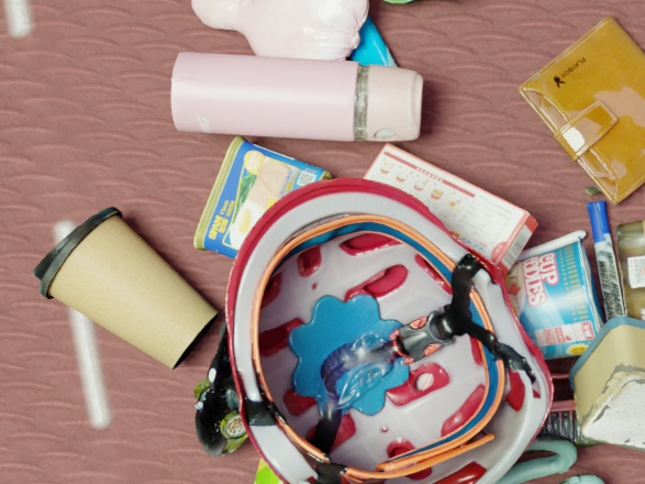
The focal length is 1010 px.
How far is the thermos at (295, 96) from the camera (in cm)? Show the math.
Opposite edges: (169, 90), (422, 104)
True size across the view ≈ 20.9 cm
Size in the image = √((422 − 169)² + (104 − 90)²) = 253 px
Distance = focal length × true size ÷ size in the image = 1010 × 20.9 ÷ 253 = 83.4 cm
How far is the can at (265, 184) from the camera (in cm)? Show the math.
Opposite edges: (273, 150), (232, 258)
True size across the view ≈ 9.7 cm
Size in the image = √((273 − 232)² + (258 − 150)²) = 116 px
Distance = focal length × true size ÷ size in the image = 1010 × 9.7 ÷ 116 = 84.5 cm
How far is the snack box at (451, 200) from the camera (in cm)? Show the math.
Opposite edges: (381, 149), (526, 246)
True size across the view ≈ 14.1 cm
Size in the image = √((526 − 381)² + (246 − 149)²) = 174 px
Distance = focal length × true size ÷ size in the image = 1010 × 14.1 ÷ 174 = 81.8 cm
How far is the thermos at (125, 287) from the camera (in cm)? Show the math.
Opposite edges: (65, 237), (185, 357)
True size across the view ≈ 14.1 cm
Size in the image = √((185 − 65)² + (357 − 237)²) = 170 px
Distance = focal length × true size ÷ size in the image = 1010 × 14.1 ÷ 170 = 83.8 cm
